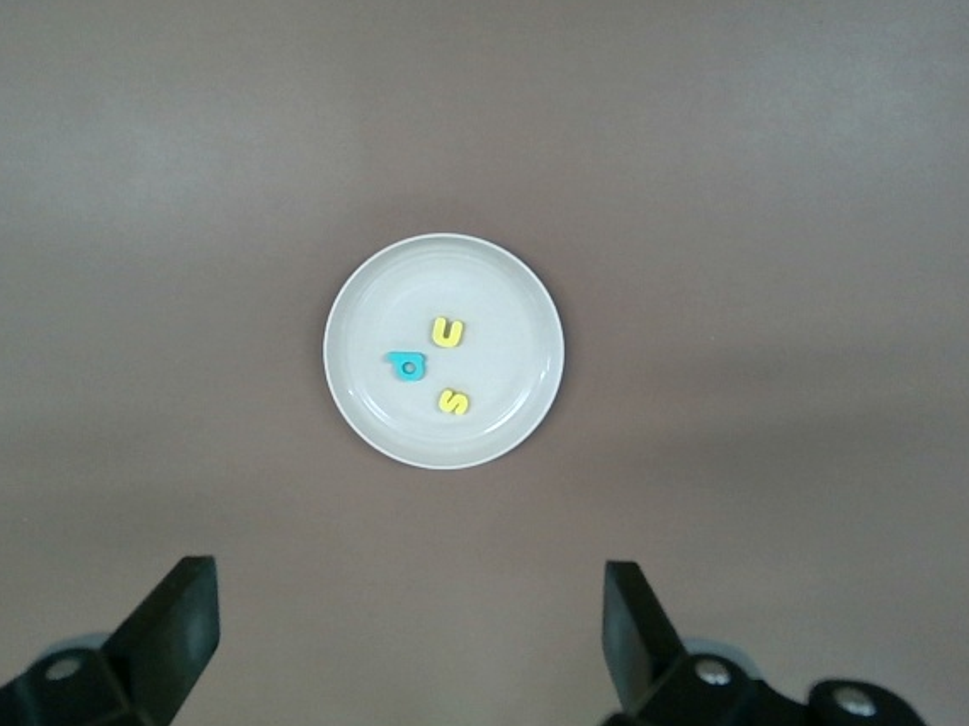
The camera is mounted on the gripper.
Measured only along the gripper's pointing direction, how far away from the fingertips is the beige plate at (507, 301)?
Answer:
397 mm
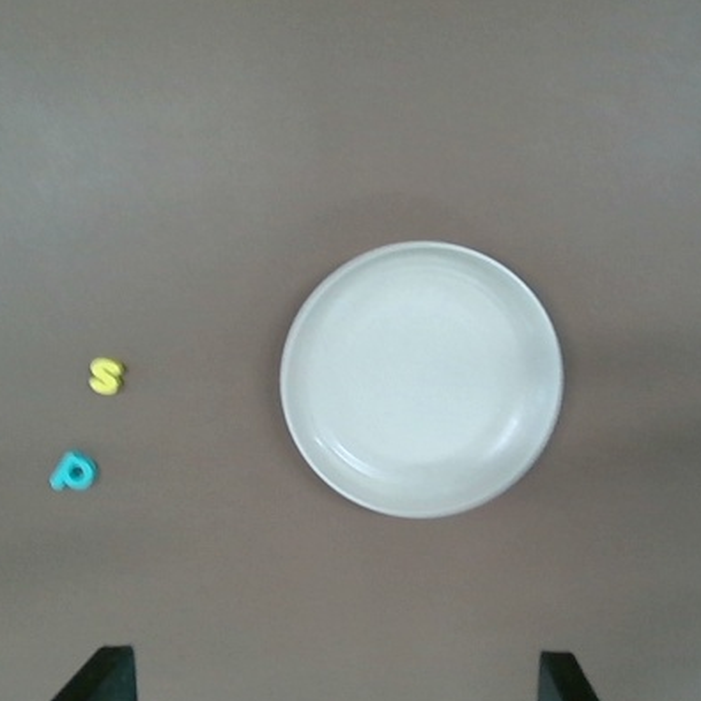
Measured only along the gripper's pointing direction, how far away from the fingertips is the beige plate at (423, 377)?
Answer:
345 mm
